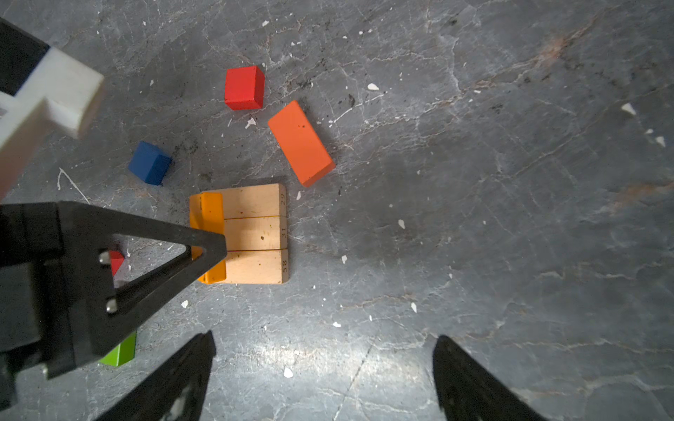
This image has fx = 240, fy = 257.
**At what distance from the camera does pixel (590, 66) appear? Measure in m.**
The camera is 0.15 m from pixel (590, 66).

**At what distance from the camera does pixel (43, 180) appear? Measure in m.**
The camera is 0.29 m from pixel (43, 180).

**At what distance from the camera does pixel (343, 219) appear? Measure in m.**
The camera is 0.19 m from pixel (343, 219).

**At what distance from the camera does pixel (391, 266) appear? Measure in m.**
The camera is 0.18 m from pixel (391, 266).

**At what distance from the camera does pixel (233, 381) appear? Measure in m.**
The camera is 0.20 m from pixel (233, 381).

**At what distance from the camera does pixel (442, 61) appear? Measure in m.**
The camera is 0.18 m from pixel (442, 61).

**Taking depth into account, what's the distance between pixel (343, 219) and pixel (590, 66)? Measure in m.**
Close to 0.19 m.

**what is distance of pixel (330, 361) to the camera
Measure in m.**
0.18 m or so.

